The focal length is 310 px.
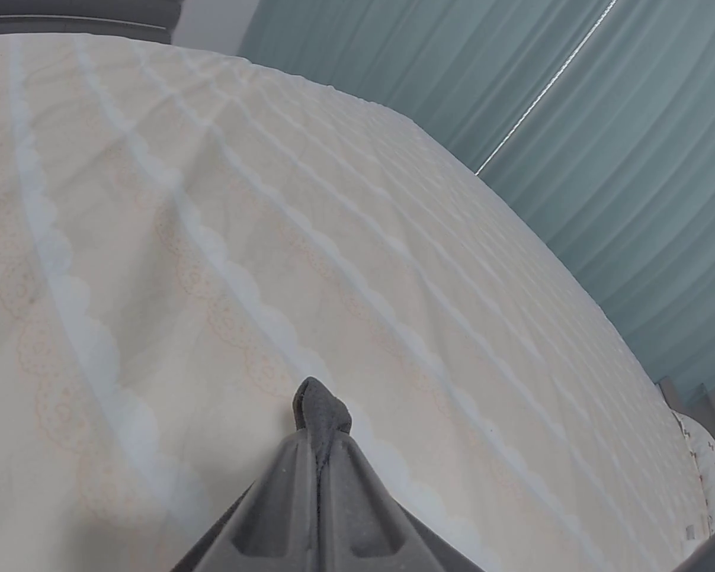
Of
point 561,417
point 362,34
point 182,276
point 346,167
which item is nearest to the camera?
point 182,276

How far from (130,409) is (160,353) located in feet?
0.085

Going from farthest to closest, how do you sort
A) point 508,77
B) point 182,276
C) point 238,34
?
point 238,34, point 508,77, point 182,276

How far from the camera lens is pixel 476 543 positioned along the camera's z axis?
13.0 cm

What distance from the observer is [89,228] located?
0.114m

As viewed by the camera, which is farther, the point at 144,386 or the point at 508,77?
the point at 508,77

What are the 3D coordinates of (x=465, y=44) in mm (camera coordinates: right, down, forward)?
(500, -1032, 1095)

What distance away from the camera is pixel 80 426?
0.072 meters

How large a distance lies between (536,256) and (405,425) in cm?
69.4

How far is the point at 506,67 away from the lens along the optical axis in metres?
1.058

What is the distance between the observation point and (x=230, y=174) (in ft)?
0.683

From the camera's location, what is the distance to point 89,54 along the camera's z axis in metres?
0.207

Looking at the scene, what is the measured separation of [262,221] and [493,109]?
4.437ft

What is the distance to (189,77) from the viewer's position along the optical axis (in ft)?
0.963

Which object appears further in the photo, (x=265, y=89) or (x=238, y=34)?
(x=238, y=34)

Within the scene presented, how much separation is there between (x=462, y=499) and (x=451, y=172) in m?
0.743

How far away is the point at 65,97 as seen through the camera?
153 mm

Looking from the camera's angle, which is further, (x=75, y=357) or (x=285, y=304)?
(x=285, y=304)

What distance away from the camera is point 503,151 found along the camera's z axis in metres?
1.194

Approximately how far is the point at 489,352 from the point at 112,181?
0.307m

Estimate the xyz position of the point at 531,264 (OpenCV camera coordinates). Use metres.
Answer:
(0.360, -0.043, 0.597)

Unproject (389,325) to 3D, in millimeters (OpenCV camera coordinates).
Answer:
(21, 26, 201)

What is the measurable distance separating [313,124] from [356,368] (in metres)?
0.364
